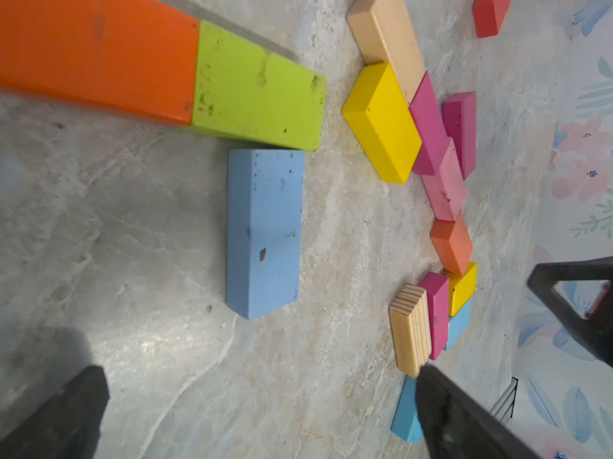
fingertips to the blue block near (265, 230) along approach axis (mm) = 38
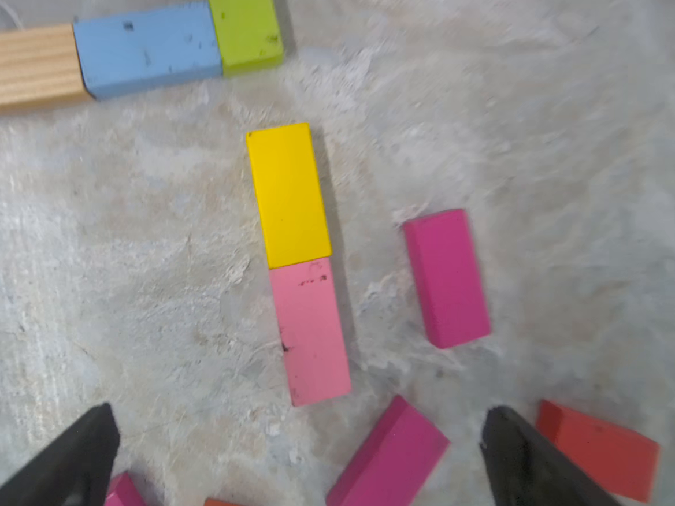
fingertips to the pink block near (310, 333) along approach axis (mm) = 72
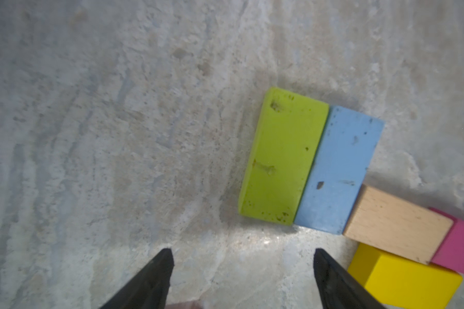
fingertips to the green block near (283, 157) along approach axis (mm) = 13
